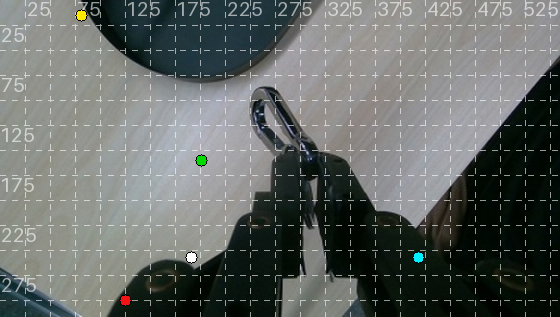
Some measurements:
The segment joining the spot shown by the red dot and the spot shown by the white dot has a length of 0.216 m.
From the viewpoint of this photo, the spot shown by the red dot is 0.051 m away.
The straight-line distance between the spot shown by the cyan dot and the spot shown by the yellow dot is 0.278 m.
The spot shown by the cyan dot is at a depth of 0.060 m.
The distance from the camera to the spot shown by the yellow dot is 0.221 m.
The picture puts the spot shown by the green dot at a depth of 0.240 m.
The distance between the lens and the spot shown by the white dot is 0.252 m.
